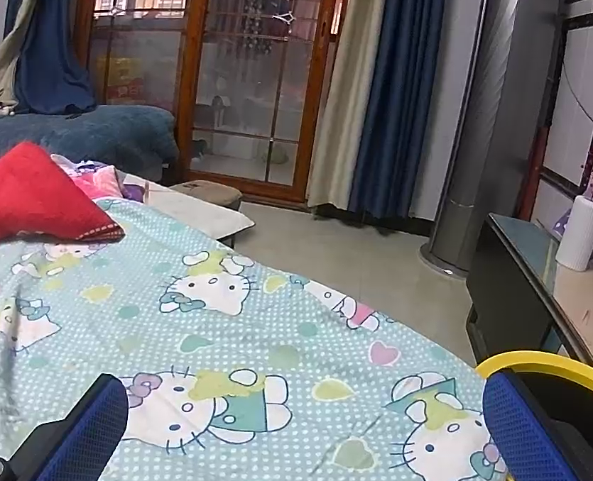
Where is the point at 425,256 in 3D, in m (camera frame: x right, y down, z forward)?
(0.628, 0.074, 2.078)

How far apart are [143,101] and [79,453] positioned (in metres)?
2.833

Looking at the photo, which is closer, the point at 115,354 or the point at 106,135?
the point at 115,354

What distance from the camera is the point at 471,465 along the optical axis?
0.844ft

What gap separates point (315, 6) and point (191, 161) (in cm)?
122.5

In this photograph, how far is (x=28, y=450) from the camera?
0.219 feet

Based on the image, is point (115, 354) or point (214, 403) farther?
point (115, 354)

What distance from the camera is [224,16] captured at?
2361mm

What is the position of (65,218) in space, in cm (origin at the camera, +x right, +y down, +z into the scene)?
(-28.0, -2.9, 47.9)

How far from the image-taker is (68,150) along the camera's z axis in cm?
155.8

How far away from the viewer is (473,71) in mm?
1765

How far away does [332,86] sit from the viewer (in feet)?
6.697

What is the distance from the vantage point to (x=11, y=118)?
1796 mm

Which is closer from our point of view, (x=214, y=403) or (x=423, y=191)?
(x=214, y=403)

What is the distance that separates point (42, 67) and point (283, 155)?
5.166ft

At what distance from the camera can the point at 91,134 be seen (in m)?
1.667

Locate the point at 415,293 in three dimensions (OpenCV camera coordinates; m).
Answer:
(0.493, 0.215, 1.753)

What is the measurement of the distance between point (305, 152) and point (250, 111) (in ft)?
1.426

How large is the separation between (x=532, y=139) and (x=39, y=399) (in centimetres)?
208.9

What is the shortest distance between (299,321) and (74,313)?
21.4cm

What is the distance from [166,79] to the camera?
2506 mm

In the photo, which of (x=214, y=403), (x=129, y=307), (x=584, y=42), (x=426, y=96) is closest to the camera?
(x=214, y=403)

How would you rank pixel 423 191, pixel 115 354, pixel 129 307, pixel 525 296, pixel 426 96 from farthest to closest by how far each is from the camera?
pixel 423 191
pixel 426 96
pixel 525 296
pixel 129 307
pixel 115 354
